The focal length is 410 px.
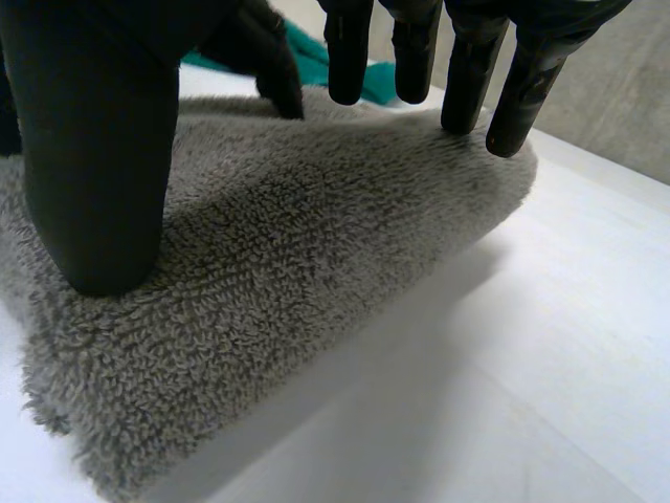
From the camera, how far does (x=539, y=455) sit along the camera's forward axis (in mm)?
141

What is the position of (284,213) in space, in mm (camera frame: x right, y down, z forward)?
(-14, -10, 122)

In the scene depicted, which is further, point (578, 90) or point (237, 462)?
point (578, 90)

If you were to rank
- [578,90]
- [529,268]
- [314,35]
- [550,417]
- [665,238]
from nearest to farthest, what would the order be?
[550,417] → [529,268] → [665,238] → [578,90] → [314,35]

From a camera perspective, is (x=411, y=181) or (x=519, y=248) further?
(x=519, y=248)

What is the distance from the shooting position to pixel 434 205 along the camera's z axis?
140mm

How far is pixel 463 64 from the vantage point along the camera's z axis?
5.06 inches

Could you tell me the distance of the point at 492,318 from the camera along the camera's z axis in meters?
0.199

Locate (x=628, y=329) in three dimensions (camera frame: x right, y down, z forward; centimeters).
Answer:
(15.9, 4.4, 21.8)

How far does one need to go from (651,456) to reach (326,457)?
12.5 cm

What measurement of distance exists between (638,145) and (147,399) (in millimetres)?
669

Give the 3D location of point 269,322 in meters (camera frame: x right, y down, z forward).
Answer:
(-0.017, 0.020, 0.111)

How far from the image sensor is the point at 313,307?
4.66 inches

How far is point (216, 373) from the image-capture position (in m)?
0.102

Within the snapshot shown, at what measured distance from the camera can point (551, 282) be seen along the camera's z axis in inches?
9.44

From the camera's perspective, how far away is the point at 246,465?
115 millimetres

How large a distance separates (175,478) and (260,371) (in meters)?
0.035

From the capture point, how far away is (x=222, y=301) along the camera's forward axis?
0.106m

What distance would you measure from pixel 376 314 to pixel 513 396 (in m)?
0.063

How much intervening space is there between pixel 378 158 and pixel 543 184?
1.027 ft

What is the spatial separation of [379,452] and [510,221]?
220mm

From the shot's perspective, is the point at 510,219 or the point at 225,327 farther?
the point at 510,219

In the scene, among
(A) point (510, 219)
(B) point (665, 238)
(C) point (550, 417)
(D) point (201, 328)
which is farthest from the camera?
(B) point (665, 238)
